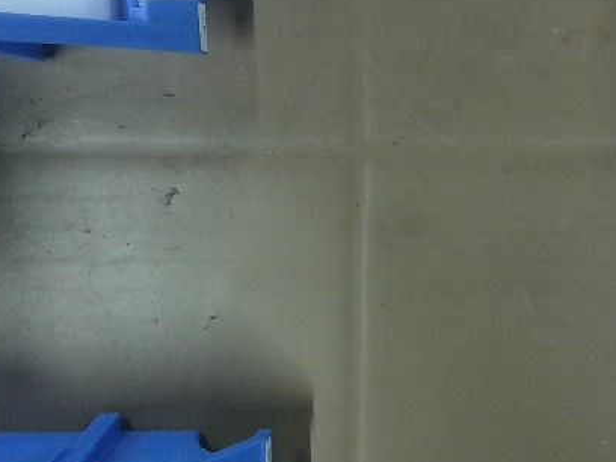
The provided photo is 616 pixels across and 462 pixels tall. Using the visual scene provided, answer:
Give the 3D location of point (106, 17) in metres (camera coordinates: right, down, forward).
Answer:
(-0.112, -0.119, 0.401)

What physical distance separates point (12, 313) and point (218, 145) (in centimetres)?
17.4

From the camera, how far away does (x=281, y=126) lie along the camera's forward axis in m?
0.433

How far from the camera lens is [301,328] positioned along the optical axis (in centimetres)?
45.3

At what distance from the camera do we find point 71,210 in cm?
45.0

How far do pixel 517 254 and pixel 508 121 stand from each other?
8.4cm

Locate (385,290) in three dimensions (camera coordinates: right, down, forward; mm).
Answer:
(50, 38, 446)

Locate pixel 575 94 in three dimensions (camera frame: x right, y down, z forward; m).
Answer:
(0.163, -0.083, 0.419)

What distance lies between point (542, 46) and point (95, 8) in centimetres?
26.0

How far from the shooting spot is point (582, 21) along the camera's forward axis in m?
0.412

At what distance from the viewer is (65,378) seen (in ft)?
1.538

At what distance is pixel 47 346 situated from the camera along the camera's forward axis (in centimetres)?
46.6

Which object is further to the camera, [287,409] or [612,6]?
[287,409]

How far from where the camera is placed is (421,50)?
1.380 feet

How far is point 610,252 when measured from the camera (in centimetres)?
43.3

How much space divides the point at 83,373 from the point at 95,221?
103mm

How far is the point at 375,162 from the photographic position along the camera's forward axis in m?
0.433

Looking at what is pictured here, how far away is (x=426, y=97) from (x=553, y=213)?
0.108 metres

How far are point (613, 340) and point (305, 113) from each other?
0.246 m
